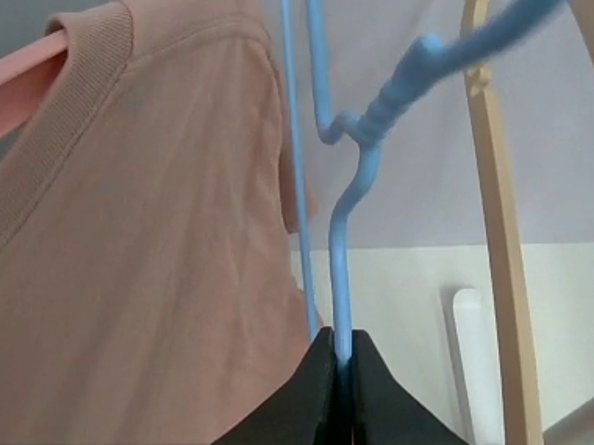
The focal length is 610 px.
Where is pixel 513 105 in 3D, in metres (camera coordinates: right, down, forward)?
(0.169, -0.092, 0.470)

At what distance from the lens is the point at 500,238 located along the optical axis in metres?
0.251

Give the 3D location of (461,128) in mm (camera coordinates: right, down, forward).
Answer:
(132, -75, 484)

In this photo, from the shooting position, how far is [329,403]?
0.323ft

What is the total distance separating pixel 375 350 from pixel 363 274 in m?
0.483

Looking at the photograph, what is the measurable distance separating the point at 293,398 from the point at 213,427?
257mm

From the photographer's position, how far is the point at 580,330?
0.592 metres

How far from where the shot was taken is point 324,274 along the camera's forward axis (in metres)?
0.602

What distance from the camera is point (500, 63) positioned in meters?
0.432

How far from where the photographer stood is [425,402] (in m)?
0.534

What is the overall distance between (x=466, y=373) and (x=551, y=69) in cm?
27.1

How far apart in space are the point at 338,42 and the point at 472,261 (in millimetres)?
317

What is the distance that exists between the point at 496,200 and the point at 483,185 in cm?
1.5

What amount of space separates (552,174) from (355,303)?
0.221m

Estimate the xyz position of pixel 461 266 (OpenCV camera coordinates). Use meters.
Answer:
(0.172, 0.046, 0.622)

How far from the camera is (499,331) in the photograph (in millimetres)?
233

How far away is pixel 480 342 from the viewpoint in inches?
21.94

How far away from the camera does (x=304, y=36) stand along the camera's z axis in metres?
0.389
